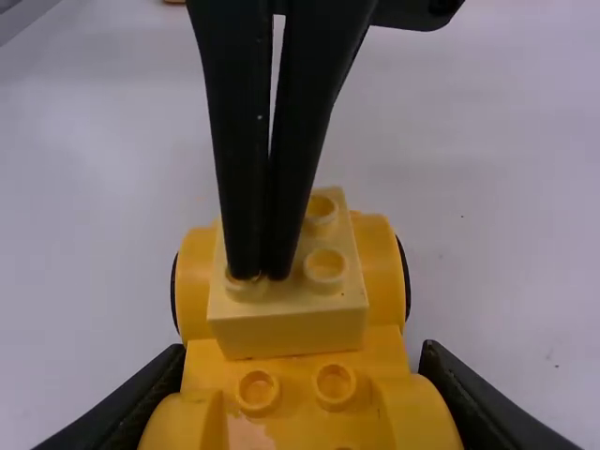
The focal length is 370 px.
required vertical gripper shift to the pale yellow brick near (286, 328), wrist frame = 23 mm up
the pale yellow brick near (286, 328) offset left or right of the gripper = 4 mm to the left
